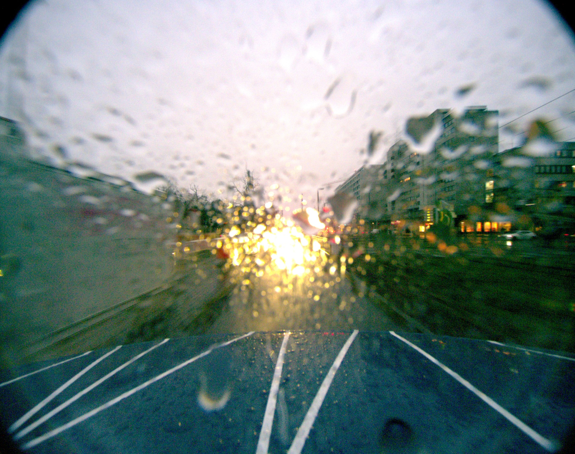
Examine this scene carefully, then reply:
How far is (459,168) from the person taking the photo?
187 ft

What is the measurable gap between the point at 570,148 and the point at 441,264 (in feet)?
227

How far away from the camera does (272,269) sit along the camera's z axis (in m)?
8.52

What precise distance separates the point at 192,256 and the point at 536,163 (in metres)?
73.0

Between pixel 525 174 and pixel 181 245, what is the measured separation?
73.0 metres

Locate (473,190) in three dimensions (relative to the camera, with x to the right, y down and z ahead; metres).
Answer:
(52.46, -11.14, 57.41)

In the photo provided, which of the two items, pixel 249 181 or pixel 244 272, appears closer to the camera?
pixel 244 272

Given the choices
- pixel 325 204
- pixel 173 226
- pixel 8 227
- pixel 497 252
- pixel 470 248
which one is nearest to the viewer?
pixel 173 226

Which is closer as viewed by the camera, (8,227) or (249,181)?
(8,227)

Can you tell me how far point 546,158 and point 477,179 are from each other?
12.4 meters

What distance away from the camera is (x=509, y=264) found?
9.39 meters

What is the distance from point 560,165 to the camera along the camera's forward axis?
45.6m

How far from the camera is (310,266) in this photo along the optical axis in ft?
30.0

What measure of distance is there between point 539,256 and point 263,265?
1565cm

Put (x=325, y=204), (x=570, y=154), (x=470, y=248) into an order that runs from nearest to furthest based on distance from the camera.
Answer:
1. (x=470, y=248)
2. (x=325, y=204)
3. (x=570, y=154)

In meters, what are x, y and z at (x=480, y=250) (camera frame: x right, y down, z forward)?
(14.18, 1.60, 14.95)

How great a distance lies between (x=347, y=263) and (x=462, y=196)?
6772 centimetres

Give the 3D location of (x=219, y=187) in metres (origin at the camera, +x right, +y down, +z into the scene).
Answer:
(-2.00, -1.21, 5.80)

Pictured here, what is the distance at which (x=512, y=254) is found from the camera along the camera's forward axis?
12.9 metres

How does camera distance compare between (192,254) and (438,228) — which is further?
(438,228)

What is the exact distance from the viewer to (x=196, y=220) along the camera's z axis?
573 cm

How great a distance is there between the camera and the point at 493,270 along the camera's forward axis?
8.10 metres

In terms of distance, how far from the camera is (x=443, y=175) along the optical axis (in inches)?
2450
